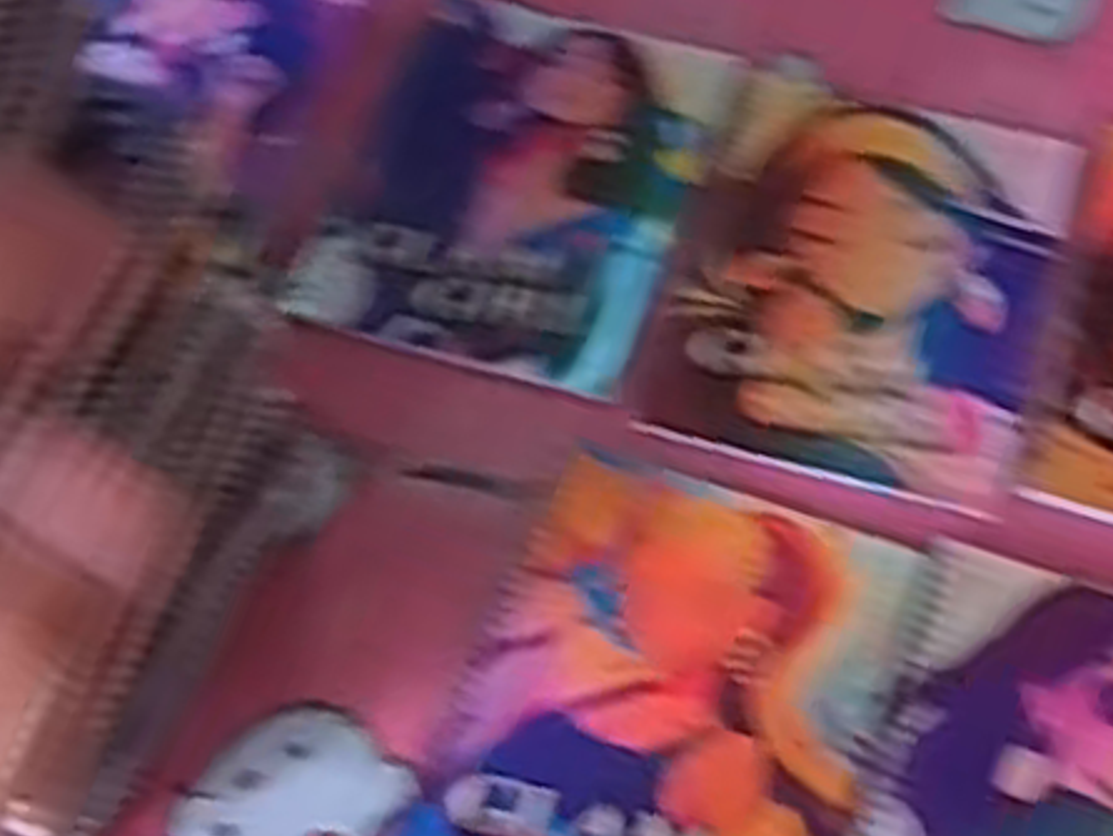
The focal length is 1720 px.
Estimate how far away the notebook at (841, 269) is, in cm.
73.1
